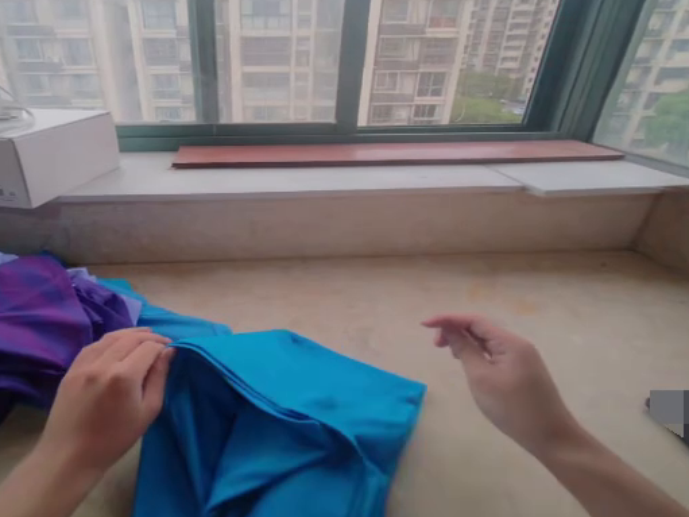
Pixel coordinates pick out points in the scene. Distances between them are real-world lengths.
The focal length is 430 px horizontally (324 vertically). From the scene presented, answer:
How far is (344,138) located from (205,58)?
34.5cm

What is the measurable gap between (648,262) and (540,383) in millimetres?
601

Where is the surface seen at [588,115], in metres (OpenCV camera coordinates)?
(0.501, -0.399, 0.940)

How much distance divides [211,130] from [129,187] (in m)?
0.278

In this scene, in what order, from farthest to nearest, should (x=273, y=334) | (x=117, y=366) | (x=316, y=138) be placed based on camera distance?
(x=316, y=138), (x=273, y=334), (x=117, y=366)

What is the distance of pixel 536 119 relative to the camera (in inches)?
40.02

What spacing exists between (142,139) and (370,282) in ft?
1.774

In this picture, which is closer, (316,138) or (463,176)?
(463,176)

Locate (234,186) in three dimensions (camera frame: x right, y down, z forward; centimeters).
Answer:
(-17.0, -14.5, 63.5)

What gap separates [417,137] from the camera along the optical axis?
889 millimetres

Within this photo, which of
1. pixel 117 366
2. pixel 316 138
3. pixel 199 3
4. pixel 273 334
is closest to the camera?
pixel 117 366

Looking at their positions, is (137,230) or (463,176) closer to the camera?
(137,230)

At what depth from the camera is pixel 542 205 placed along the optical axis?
786 millimetres

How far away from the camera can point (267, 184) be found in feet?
2.142

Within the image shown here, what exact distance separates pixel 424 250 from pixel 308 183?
0.259 metres

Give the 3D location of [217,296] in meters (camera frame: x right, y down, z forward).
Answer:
(-0.186, 0.071, 0.629)

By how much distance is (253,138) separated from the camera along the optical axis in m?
0.805

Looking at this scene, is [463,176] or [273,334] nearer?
[273,334]

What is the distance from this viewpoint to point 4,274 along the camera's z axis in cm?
44.2

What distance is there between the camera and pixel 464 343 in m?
0.428

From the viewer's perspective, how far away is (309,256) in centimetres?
75.5

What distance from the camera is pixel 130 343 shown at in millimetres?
376

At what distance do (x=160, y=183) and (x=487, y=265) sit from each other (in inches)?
22.14
